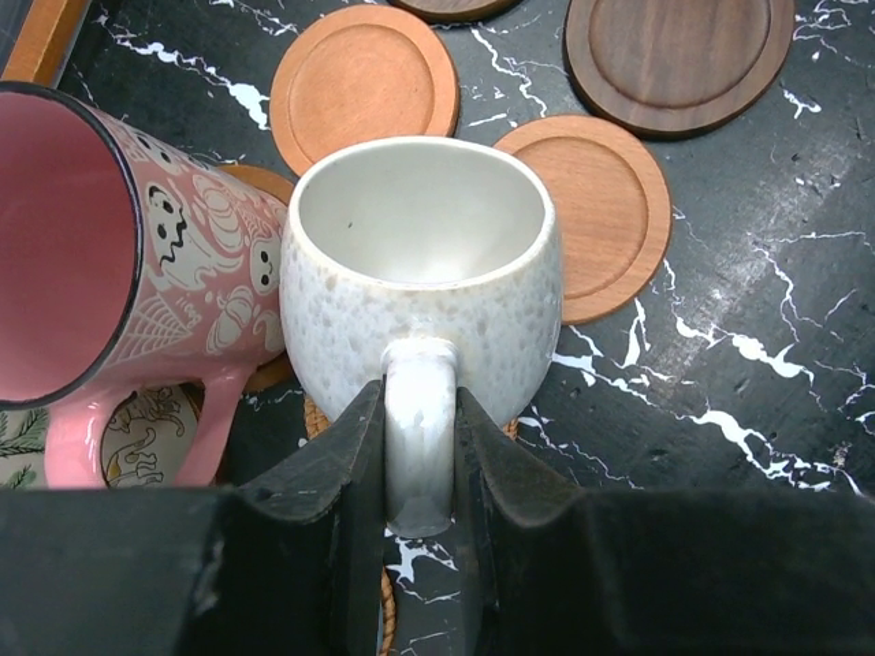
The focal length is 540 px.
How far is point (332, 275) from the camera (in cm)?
14.0
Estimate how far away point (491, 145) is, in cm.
24.0
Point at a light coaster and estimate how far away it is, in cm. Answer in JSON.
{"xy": [362, 82], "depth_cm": 24.5}
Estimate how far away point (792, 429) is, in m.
0.219
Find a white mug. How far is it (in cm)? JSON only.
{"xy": [424, 260], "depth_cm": 20.8}
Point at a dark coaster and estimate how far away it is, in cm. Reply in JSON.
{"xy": [678, 53], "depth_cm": 21.9}
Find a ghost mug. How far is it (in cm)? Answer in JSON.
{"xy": [82, 245], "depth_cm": 20.2}
